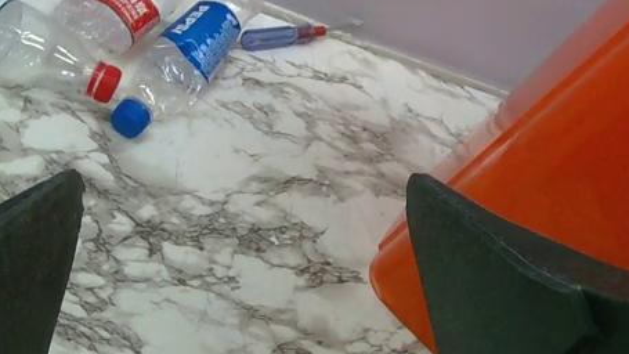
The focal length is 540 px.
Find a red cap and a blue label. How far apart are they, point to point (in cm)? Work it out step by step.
Red cap: pixel (105, 76), depth ~ 44.4 cm
Blue label: pixel (203, 33), depth ~ 52.3 cm
Gap in the image plane ~ 8.5 cm
Depth gap = 52.3 - 44.4 = 7.9 cm
Distance = sqrt(gap in the image plane**2 + depth gap**2) = sqrt(8.5**2 + 7.9**2) = 11.6 cm
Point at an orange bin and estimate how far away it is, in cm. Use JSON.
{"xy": [603, 127], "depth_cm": 30.3}
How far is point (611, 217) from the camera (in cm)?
31.7
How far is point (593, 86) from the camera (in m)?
0.307
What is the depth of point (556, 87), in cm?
33.7
